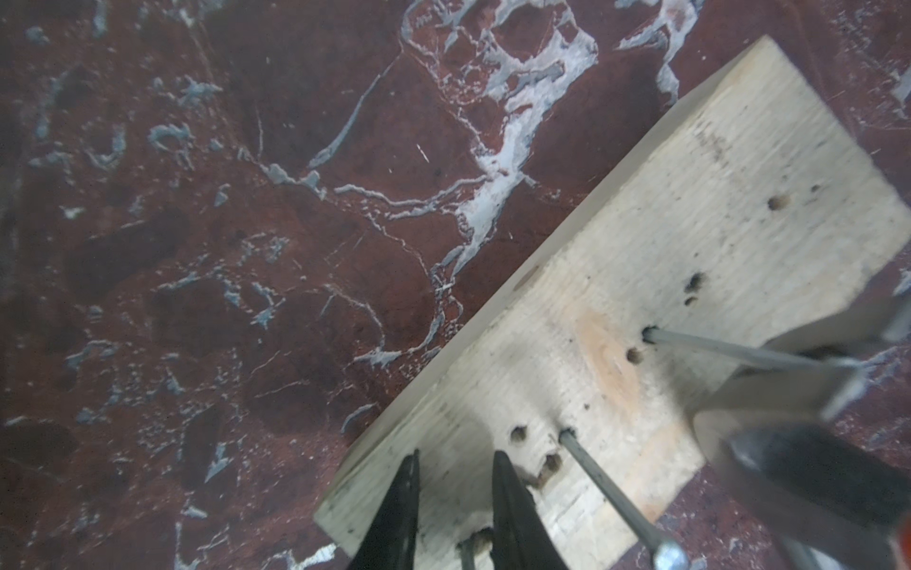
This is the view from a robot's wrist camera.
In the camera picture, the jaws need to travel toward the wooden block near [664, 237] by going up.
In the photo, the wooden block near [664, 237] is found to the right of the gripper.
